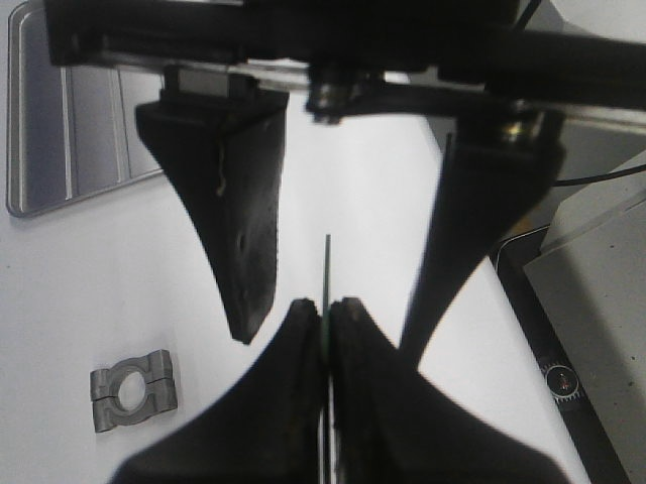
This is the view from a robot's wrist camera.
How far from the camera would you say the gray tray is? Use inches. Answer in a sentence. The estimated depth of the gray tray from the camera is 16.4 inches.
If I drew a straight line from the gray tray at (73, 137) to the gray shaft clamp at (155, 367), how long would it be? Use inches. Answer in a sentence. Between the gray tray at (73, 137) and the gray shaft clamp at (155, 367), the distance is 8.5 inches.
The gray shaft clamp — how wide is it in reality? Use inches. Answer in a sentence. In reality, the gray shaft clamp is 2.1 inches wide.
